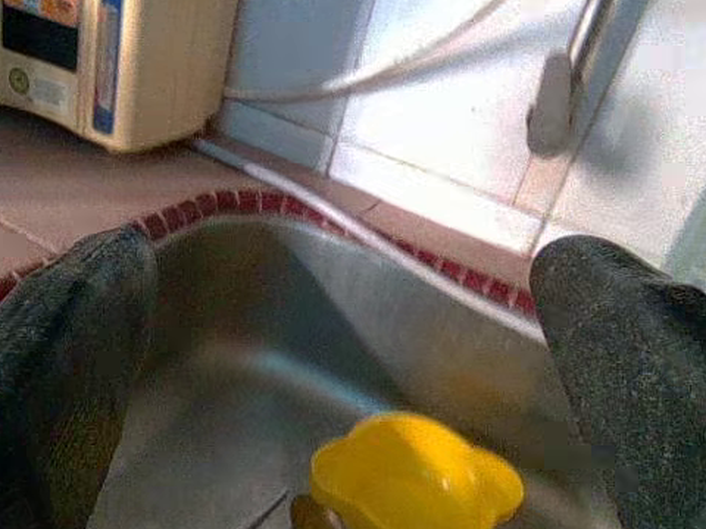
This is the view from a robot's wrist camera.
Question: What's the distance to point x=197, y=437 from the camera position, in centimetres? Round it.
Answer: 44cm

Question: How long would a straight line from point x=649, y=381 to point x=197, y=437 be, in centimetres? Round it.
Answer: 41cm

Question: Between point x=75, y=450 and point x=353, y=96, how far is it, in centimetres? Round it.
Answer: 47cm

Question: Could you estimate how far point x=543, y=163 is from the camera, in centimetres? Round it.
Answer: 48cm

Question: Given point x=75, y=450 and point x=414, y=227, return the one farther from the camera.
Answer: point x=414, y=227

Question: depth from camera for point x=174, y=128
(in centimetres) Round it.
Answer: 45cm

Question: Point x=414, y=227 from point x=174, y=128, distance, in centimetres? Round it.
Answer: 21cm

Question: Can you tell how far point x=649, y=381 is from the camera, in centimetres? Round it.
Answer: 7cm

